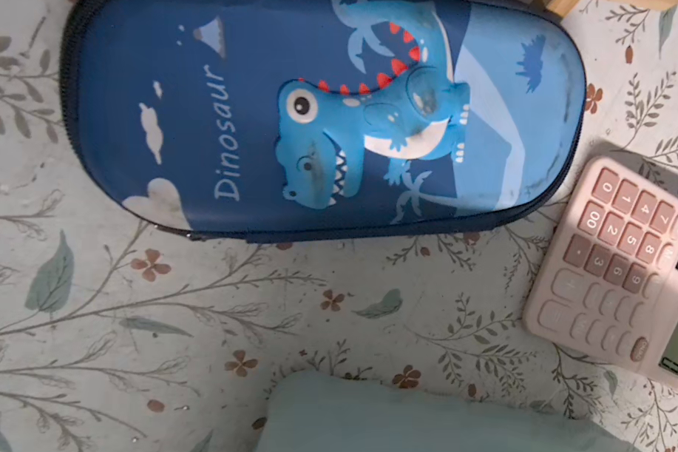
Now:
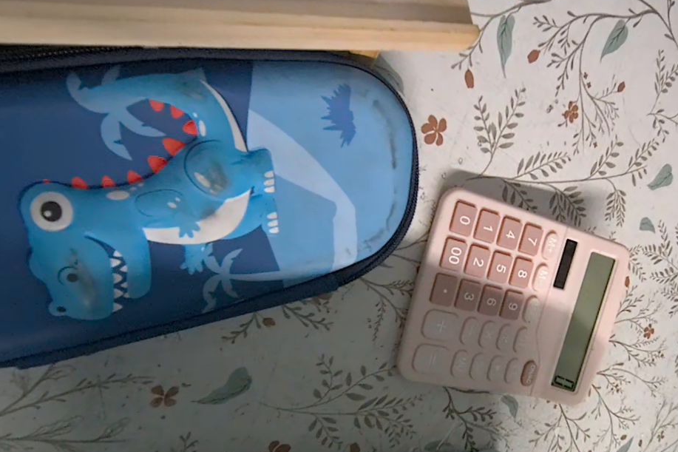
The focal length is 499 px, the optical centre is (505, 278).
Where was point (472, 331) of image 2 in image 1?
[595, 297]
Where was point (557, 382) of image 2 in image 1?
[664, 364]
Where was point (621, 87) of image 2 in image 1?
out of view
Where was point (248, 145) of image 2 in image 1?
[455, 77]
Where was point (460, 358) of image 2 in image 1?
[580, 320]
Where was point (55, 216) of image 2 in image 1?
[304, 110]
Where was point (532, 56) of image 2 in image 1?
out of view
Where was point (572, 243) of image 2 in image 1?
out of view
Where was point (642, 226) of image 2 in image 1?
out of view
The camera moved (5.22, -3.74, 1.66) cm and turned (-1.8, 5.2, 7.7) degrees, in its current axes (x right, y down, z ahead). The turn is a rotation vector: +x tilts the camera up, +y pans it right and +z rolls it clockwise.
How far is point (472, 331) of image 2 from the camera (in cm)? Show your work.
Match in image 1: (595, 297)
Lens distortion: small
Corrected for the turn = (595, 297) rotated by (1.8, -5.2, -7.7) degrees = (550, 272)
Parallax in x = 550 - 472 = 78 px
Pixels from centre = 550 - 505 = 45 px
Depth = (focal length * move right - pixels from centre * move ahead) / parallax = (499 * 5.22 - 45 * 1.66) / 78 = (2604.78 - 74.7) / 78 = 2530.08 / 78 = 32.4 cm
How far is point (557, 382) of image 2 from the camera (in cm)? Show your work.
Match in image 1: (664, 364)
Lens distortion: small
Corrected for the turn = (664, 364) rotated by (1.8, -5.2, -7.7) degrees = (624, 328)
Parallax in x = 624 - 557 = 67 px
Pixels from centre = 624 - 505 = 119 px
Depth = (focal length * move right - pixels from centre * move ahead) / parallax = (499 * 5.22 - 119 * 1.66) / 67 = (2604.78 - 197.54) / 67 = 2407.24 / 67 = 35.9 cm
